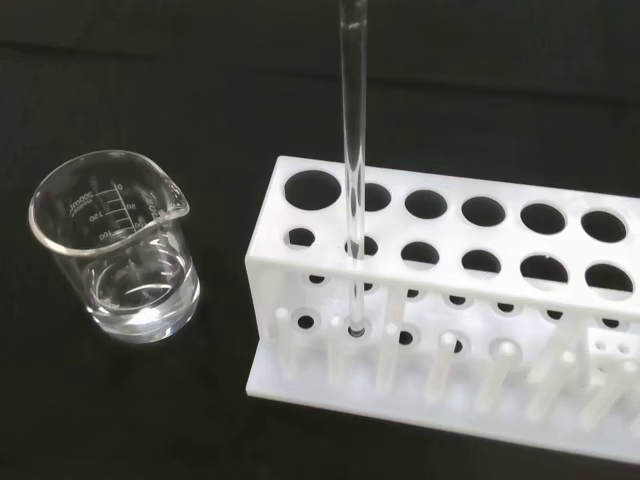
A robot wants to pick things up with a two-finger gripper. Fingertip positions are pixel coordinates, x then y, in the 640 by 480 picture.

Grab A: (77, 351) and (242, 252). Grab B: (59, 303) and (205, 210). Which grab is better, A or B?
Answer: B

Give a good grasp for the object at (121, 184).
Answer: [[32, 268], [200, 200]]

